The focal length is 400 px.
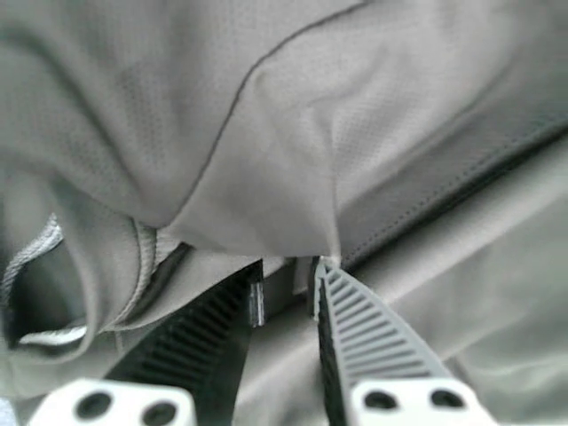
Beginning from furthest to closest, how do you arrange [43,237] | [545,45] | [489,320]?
[489,320] > [43,237] > [545,45]

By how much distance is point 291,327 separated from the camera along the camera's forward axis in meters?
0.148

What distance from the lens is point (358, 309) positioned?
10.0 centimetres

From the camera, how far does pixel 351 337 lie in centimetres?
9.1

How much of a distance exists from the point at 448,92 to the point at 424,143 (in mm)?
16

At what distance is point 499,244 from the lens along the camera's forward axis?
138 mm

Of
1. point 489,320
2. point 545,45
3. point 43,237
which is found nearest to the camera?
point 545,45

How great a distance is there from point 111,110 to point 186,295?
67mm

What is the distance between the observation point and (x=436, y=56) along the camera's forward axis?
0.348ft

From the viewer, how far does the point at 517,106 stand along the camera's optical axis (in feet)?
0.385

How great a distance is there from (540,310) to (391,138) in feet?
0.322

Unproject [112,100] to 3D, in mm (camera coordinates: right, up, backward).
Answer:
(-39, 26, -92)

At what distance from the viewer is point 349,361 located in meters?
0.084

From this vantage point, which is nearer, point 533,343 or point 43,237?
point 43,237

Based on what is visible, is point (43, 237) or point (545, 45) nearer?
point (545, 45)

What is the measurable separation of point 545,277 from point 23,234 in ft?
0.600

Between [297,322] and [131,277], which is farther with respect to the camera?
[297,322]

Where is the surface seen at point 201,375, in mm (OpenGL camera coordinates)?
(-17, -34, -84)

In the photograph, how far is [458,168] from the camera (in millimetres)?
122

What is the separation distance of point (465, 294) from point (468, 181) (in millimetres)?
49

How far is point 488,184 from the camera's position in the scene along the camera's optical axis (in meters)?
0.124

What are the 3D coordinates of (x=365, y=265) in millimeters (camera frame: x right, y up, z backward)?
(28, -17, -135)

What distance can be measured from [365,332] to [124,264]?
7.3 centimetres
